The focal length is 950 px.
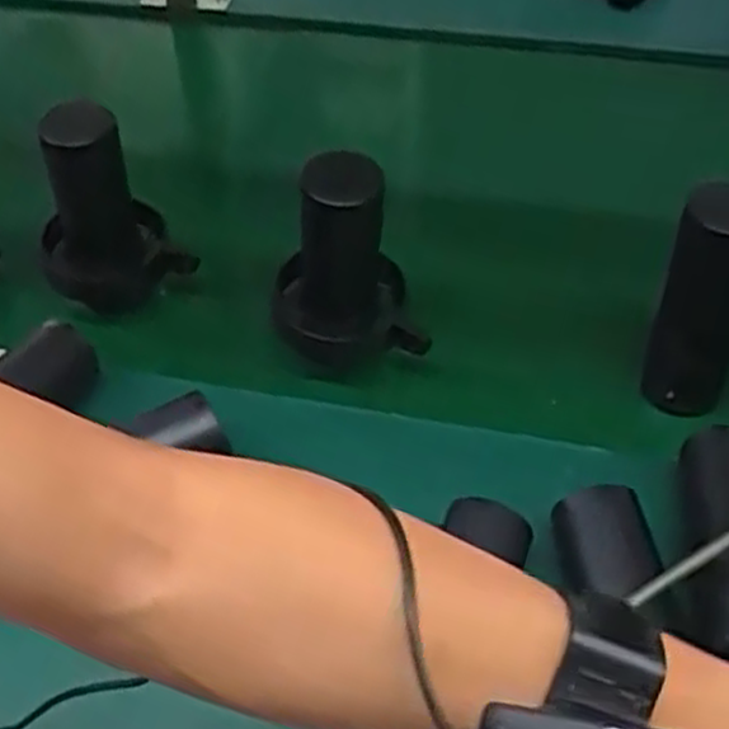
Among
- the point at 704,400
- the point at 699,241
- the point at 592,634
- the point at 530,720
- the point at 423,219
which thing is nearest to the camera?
the point at 530,720

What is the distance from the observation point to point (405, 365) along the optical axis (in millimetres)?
700

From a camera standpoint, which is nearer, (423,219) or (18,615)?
(18,615)

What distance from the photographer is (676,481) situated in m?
0.643

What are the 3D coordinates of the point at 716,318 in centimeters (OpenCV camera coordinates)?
(22.5, -2.9, 61.9)

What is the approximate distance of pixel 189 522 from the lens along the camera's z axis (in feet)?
0.961

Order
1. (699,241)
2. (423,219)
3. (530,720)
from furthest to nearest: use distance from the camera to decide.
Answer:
(423,219), (699,241), (530,720)

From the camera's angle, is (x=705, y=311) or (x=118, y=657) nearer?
(x=118, y=657)

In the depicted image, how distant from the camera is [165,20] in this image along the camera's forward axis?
1.091 metres

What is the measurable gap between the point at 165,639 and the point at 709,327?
45.2 centimetres

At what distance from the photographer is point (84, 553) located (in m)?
0.278

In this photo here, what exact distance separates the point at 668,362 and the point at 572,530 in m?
0.157

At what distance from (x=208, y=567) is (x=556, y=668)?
0.117 metres

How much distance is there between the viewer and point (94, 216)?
2.290 feet

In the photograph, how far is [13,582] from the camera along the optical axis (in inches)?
10.59

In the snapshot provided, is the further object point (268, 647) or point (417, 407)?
point (417, 407)

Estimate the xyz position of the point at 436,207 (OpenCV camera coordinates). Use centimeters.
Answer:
(6.5, -14.3, 88.0)

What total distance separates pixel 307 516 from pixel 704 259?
1.277 ft

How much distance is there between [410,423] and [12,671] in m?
0.316

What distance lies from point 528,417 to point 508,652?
37.9cm

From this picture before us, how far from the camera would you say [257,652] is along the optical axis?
291 mm

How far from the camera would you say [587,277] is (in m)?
0.844

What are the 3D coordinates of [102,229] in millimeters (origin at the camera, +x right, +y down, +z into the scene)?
(-194, -100, 701)
